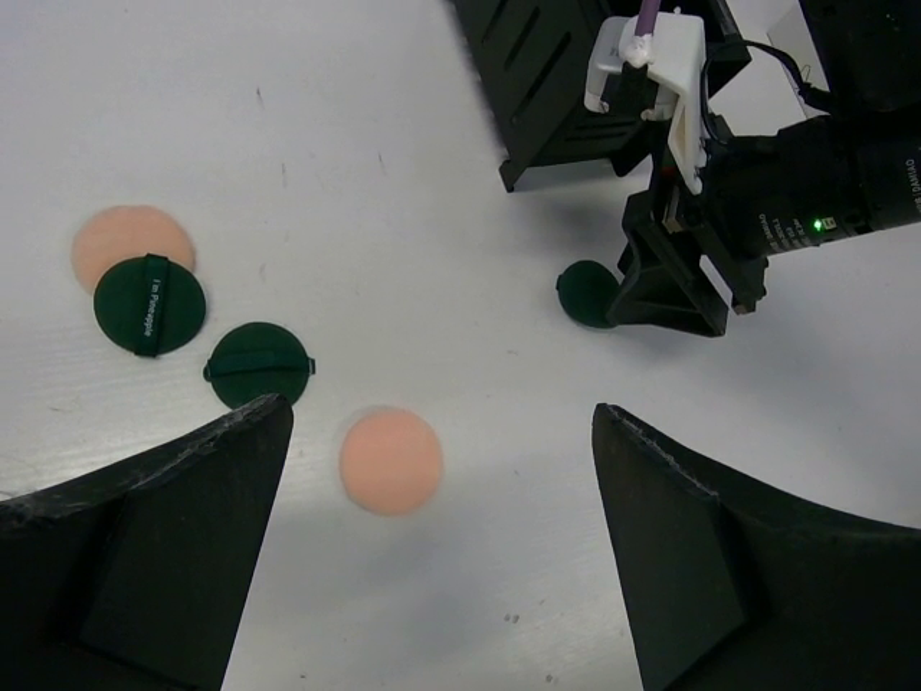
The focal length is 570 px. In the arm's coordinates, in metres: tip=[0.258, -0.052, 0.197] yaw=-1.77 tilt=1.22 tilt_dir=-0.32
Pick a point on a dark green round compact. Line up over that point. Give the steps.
Dark green round compact: at (261, 359)
Spot straight below the gripper: (347, 478)
Error right in the image ≈ -0.053 m
Error up in the image ≈ 0.062 m
Image right, in the arm's axes = (cos(yaw), sin(yaw)) = (cos(-1.77), sin(-1.77)) = (-0.198, -0.980)
Image up, in the arm's axes = (-sin(yaw), cos(yaw)) = (0.980, -0.198)
Move = error right × image right + error up × image up = -0.053 × (-0.198, -0.980) + 0.062 × (0.980, -0.198) = (0.071, 0.040) m
Target = tip + move = (0.258, -0.052) + (0.071, 0.040) = (0.329, -0.012) m
Length of the move = √(0.071² + 0.040²) = 0.081 m
Lined up to begin with (within 0.02 m)? 0.081 ≥ 0.02, so no
